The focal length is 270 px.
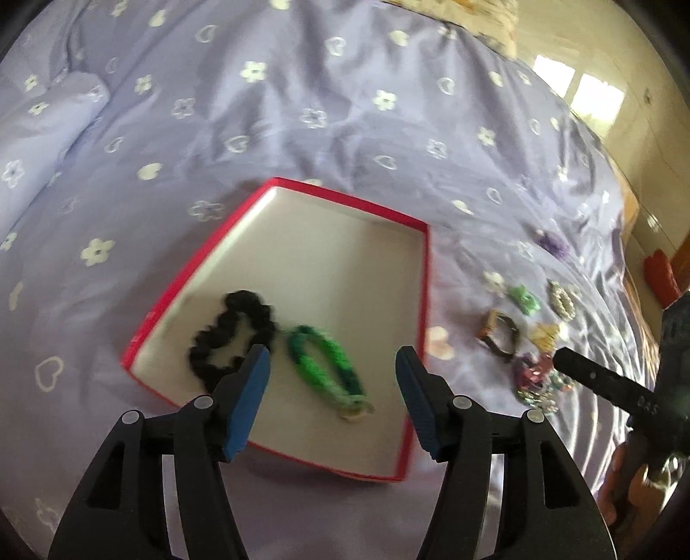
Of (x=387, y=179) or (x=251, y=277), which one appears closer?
(x=251, y=277)

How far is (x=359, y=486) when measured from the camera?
13.8cm

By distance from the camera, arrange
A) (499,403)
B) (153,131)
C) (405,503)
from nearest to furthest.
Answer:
1. (405,503)
2. (499,403)
3. (153,131)

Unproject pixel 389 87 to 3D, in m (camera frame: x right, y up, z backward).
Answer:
(0.106, 0.363, -0.388)

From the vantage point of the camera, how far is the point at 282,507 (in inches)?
4.78

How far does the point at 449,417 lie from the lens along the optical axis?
0.069 metres

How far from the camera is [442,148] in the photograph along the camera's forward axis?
449mm

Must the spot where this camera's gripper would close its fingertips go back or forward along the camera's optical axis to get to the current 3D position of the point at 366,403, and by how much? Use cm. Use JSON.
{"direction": "forward", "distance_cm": 4.9}

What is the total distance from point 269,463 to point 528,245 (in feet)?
1.630

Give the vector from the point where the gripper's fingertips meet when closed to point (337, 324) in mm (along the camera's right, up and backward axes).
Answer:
(5, -1, -103)

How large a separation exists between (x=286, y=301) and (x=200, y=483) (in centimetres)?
19.8

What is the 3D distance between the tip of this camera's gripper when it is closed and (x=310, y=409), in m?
0.077

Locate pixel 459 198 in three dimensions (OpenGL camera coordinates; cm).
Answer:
(21.7, 14.5, -40.2)

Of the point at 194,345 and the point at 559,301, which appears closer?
the point at 194,345

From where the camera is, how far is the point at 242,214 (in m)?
0.274

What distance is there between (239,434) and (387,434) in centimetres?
14.0

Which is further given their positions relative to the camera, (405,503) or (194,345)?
(194,345)

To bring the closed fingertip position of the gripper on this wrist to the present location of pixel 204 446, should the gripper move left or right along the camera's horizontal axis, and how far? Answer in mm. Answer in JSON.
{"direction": "left", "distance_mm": 34}

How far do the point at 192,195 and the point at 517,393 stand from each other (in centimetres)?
43.7

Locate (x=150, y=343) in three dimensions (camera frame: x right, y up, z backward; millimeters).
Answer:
(-145, -48, -173)

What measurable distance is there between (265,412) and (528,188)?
67.8 centimetres

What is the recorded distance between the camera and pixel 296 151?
14.89 inches

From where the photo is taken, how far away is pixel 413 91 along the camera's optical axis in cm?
39.9

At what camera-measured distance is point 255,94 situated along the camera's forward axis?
353 millimetres

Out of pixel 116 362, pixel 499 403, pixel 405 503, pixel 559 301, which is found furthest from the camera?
pixel 559 301

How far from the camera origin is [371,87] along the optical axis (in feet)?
1.246

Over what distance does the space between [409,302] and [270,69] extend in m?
0.432
